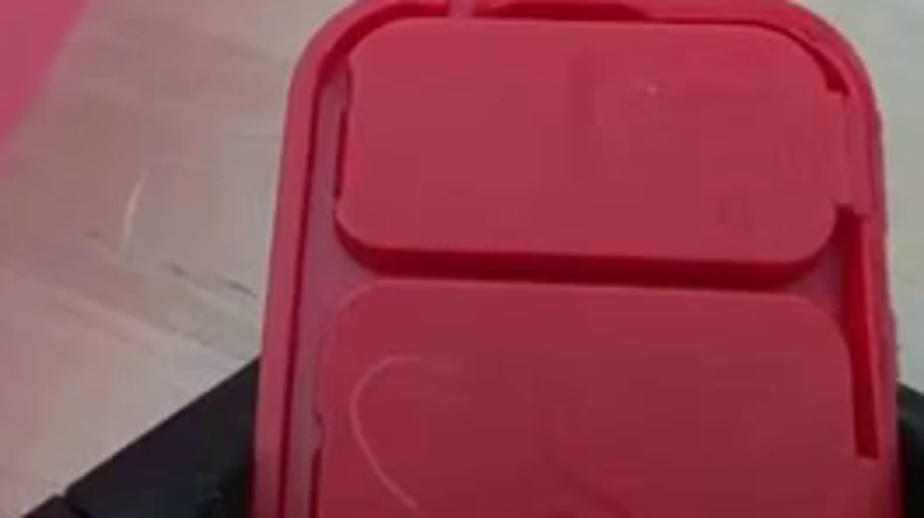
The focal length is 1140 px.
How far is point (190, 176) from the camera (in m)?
0.178
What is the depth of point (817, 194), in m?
0.087
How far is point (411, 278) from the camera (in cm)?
8.7
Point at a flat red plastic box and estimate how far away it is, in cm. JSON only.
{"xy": [586, 407], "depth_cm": 8.2}
